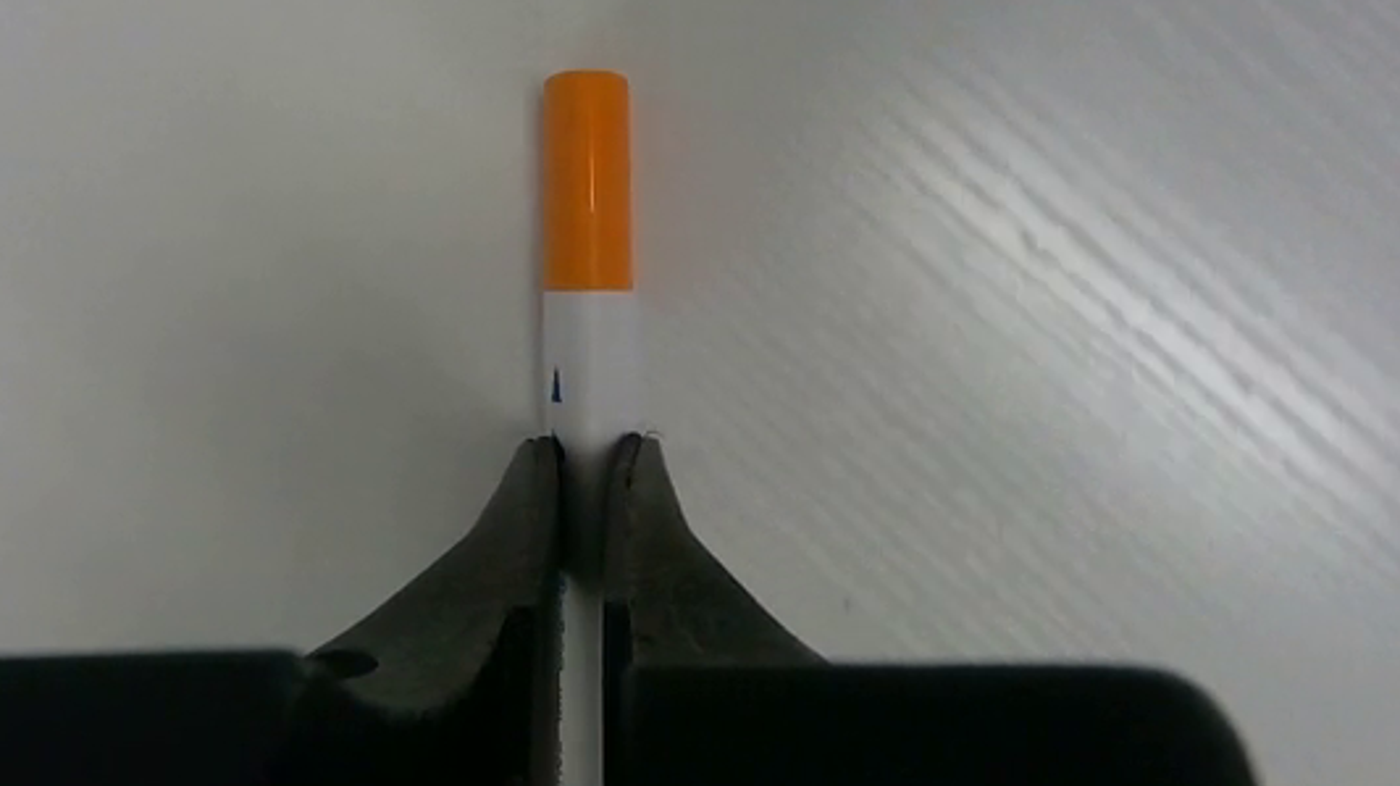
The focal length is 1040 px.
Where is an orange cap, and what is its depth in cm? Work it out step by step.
Pixel: (589, 143)
Edges: (588, 72), (588, 290)
Apparent span = 290 - 72 = 218 px
Actual span: about 3.1 cm
Depth = focal length * actual span / apparent span = 1040 * 3.1 / 218 = 14.8 cm
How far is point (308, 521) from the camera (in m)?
0.155
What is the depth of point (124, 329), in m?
0.155
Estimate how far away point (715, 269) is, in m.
0.151
